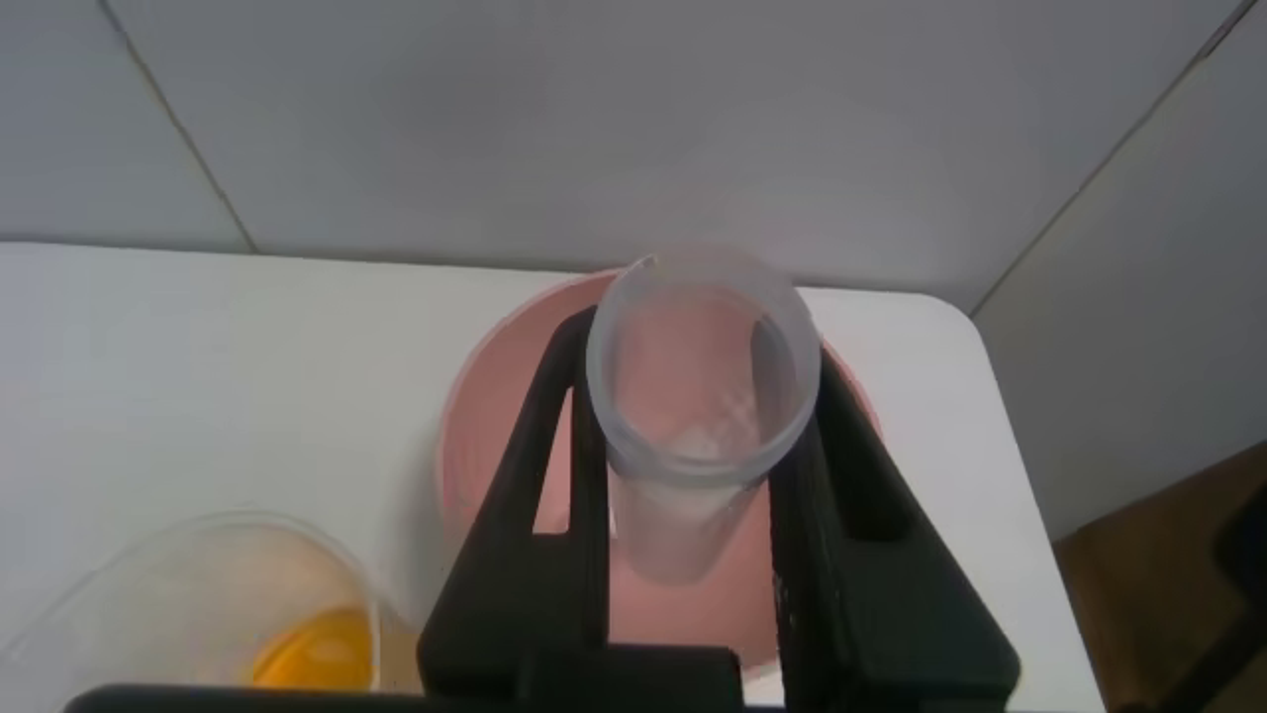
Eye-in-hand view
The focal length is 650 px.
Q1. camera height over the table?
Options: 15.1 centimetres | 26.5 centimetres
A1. 26.5 centimetres

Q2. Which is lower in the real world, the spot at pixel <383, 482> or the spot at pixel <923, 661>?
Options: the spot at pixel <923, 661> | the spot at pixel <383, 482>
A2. the spot at pixel <383, 482>

